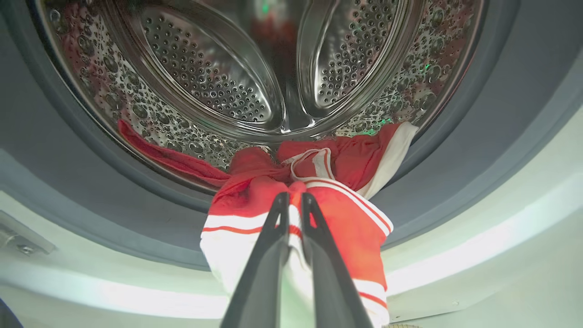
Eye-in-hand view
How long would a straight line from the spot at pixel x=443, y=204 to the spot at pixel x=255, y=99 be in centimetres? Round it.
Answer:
36
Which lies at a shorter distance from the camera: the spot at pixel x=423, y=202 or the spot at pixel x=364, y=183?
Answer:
spot at pixel x=423, y=202
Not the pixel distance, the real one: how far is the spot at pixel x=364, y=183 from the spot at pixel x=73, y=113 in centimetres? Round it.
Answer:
23
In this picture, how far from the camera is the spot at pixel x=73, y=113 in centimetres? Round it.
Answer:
14
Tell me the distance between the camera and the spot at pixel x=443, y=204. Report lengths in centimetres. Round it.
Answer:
16
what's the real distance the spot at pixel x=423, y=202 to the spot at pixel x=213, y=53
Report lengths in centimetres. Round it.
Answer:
36
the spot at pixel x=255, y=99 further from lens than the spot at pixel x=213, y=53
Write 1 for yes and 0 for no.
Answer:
1
